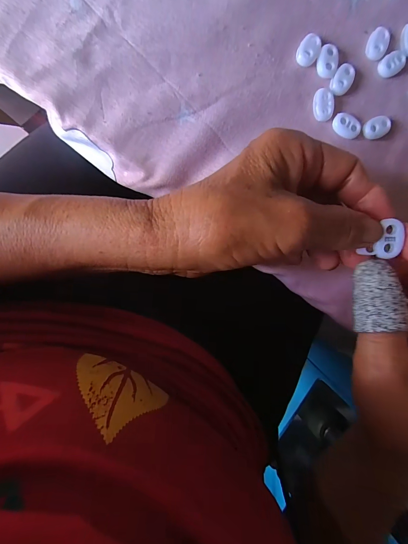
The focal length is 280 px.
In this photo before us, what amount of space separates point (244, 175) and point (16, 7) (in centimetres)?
19.4

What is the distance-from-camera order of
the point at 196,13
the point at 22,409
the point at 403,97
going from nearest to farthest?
the point at 22,409
the point at 196,13
the point at 403,97

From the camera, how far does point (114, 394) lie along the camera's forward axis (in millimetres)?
125

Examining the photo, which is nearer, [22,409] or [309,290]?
[22,409]

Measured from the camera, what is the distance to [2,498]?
86 mm

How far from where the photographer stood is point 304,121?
21.4 cm

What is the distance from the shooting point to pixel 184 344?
0.670ft

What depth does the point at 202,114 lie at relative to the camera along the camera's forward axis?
0.20 meters

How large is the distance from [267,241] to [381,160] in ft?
0.56

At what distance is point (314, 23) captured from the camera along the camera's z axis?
0.675 ft

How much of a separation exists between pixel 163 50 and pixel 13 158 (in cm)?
18.9

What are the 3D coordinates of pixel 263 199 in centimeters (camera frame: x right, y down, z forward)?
(2.6, -3.2, 12.5)

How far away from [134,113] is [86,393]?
18.0cm

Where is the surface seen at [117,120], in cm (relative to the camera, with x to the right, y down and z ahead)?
(-6.0, -10.6, 19.7)

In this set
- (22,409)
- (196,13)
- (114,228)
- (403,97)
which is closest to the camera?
(22,409)

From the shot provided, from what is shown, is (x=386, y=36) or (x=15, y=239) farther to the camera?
(x=386, y=36)

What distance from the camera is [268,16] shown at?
20.1 centimetres

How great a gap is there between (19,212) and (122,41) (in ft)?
0.47

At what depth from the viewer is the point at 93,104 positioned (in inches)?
7.63

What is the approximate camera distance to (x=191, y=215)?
0.12 m

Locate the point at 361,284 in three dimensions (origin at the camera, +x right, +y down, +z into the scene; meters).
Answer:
(0.089, 0.007, 0.158)

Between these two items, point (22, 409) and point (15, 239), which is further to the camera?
point (15, 239)

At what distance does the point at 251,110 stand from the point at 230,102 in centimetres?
1.7
